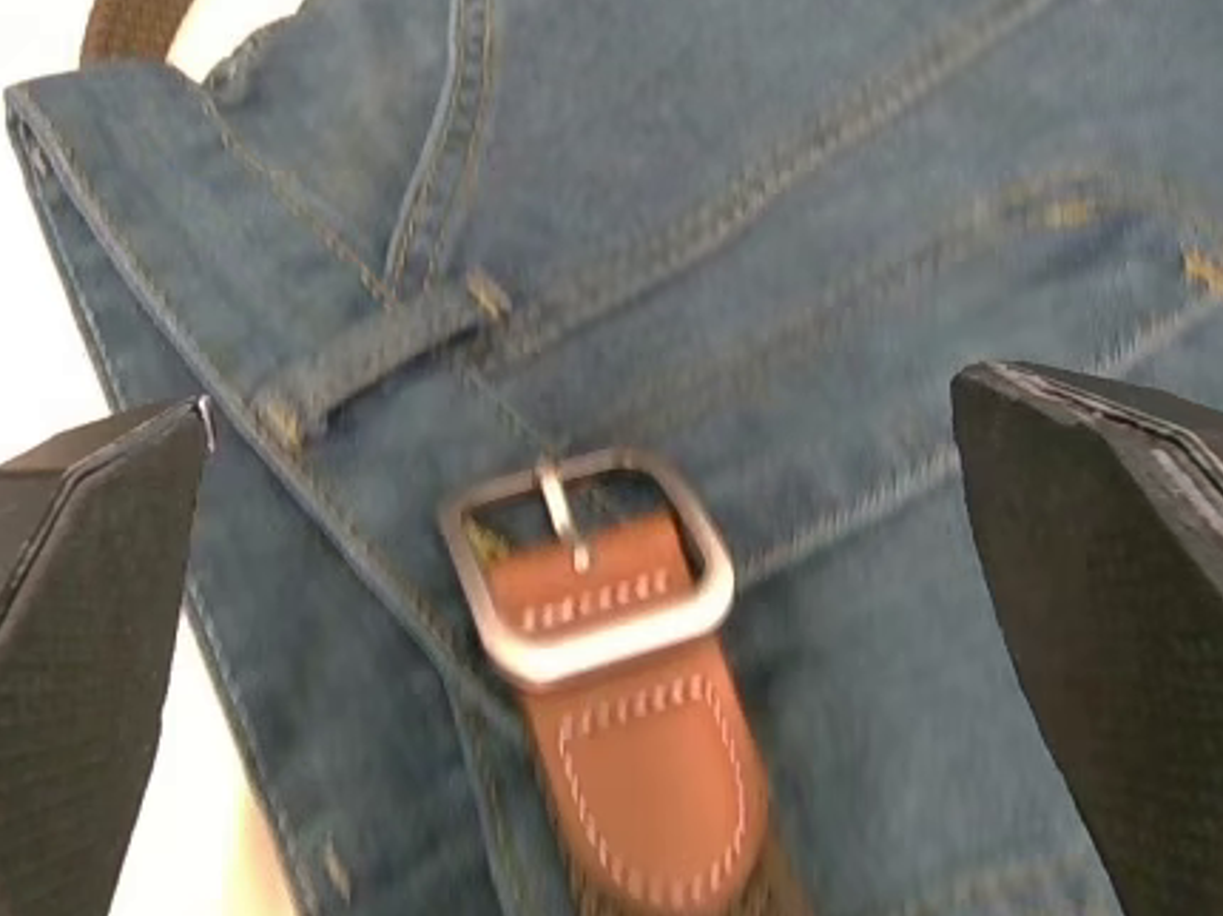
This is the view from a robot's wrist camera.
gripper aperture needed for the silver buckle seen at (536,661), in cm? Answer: 4.0 centimeters
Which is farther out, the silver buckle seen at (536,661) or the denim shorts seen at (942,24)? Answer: the denim shorts
